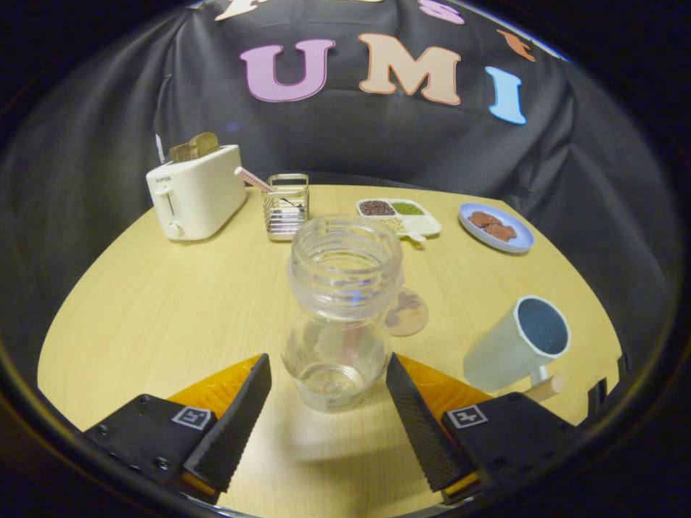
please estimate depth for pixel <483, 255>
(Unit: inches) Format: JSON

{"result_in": 15.3}

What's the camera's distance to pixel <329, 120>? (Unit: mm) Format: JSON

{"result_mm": 614}

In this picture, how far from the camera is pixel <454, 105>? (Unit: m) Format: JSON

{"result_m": 0.562}

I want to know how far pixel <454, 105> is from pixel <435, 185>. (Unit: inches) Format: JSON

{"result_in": 13.8}

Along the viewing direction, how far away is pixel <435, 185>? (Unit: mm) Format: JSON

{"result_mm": 750}

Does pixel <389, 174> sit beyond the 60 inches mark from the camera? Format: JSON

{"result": false}

